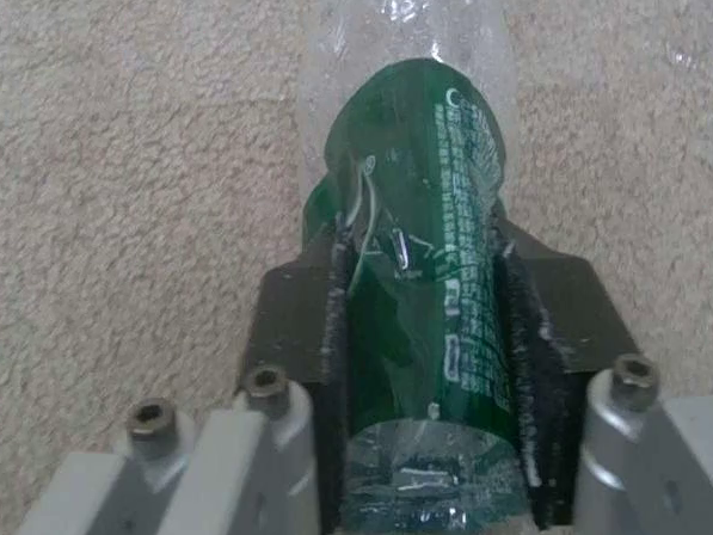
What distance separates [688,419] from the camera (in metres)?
0.070

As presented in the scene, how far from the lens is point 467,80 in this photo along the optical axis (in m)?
0.130

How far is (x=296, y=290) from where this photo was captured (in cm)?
10.3

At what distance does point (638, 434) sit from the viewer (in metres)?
0.077

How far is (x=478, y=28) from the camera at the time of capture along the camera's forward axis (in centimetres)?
13.9

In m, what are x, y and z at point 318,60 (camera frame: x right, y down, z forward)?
(-0.009, -0.039, 0.147)

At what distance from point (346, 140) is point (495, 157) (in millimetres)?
32

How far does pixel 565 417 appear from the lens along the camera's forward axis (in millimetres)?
85

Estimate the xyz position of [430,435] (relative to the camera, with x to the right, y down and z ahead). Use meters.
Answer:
(0.012, 0.021, 0.096)

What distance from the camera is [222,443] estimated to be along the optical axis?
7.2cm

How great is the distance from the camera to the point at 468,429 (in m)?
0.095
